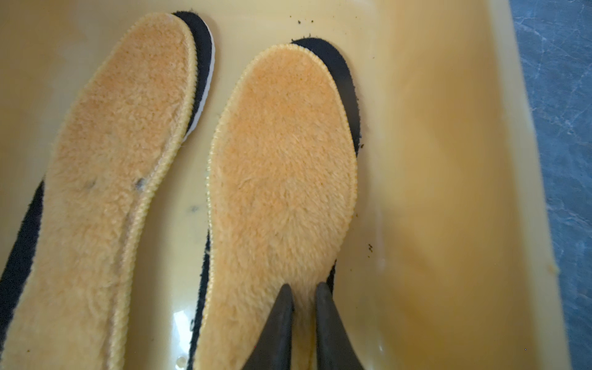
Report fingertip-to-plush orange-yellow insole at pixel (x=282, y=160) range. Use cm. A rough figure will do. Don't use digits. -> six centimetres
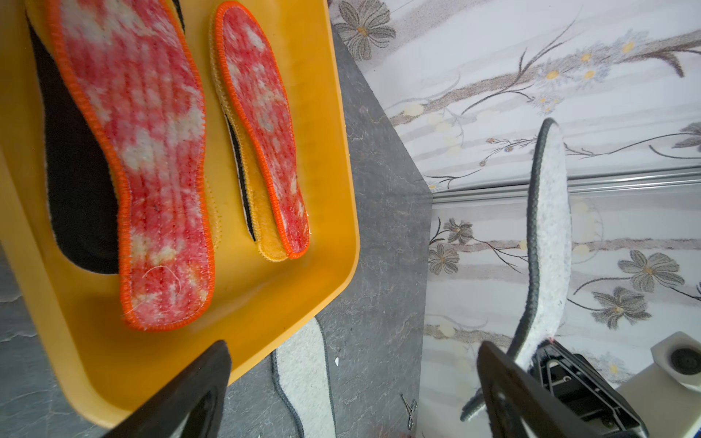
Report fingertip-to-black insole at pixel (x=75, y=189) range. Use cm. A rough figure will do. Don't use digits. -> nineteen centimetres
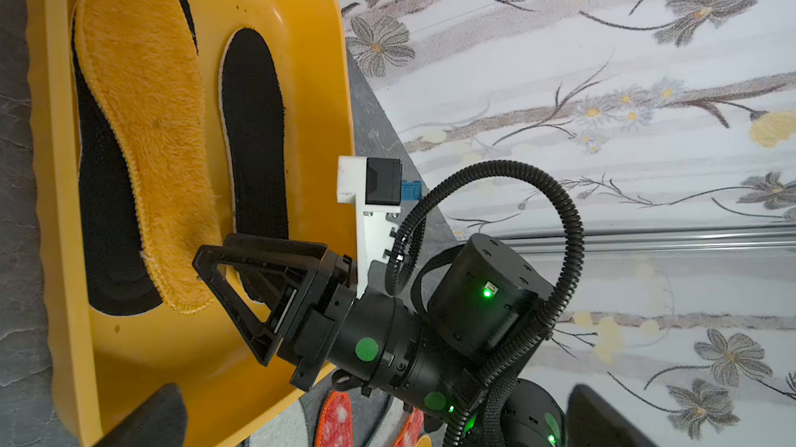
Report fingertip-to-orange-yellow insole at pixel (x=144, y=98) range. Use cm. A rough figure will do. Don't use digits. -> twenty-three centimetres
